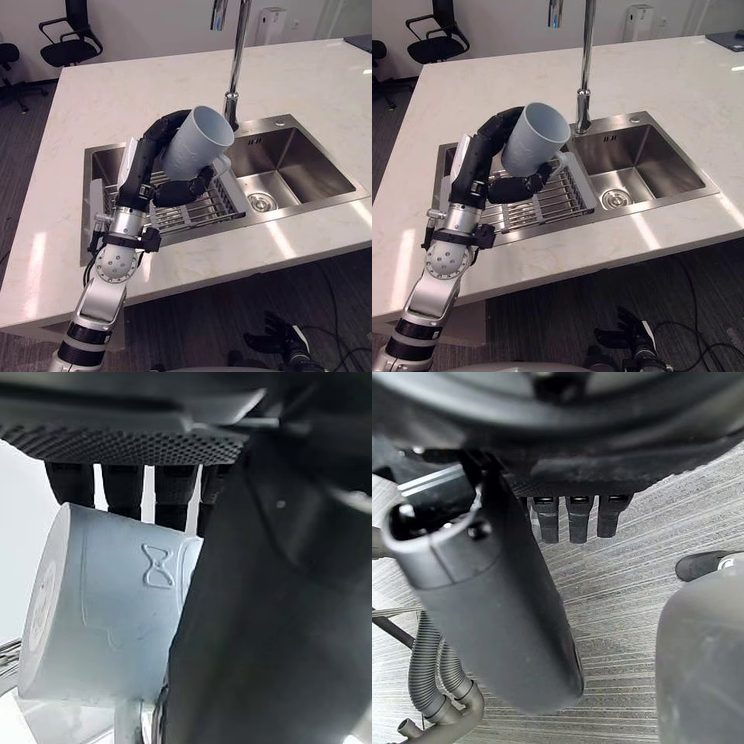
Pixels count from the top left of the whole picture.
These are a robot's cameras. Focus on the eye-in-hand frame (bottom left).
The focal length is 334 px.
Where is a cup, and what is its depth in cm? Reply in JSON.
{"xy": [101, 614], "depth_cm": 10.2}
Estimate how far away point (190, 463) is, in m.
0.09
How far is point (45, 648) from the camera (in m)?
0.10
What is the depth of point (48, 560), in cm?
12.2
